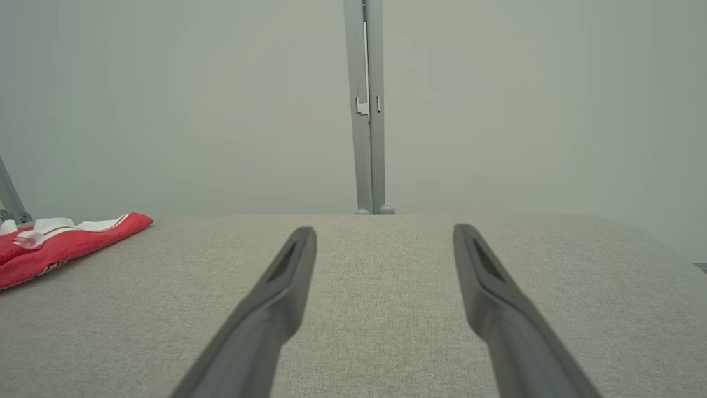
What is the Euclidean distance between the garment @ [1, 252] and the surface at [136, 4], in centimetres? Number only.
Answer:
57.2
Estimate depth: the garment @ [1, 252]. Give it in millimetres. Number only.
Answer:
370
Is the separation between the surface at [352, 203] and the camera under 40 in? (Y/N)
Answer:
Y
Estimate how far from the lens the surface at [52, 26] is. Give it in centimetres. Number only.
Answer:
75.9
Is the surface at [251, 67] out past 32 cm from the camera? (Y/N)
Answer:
Y
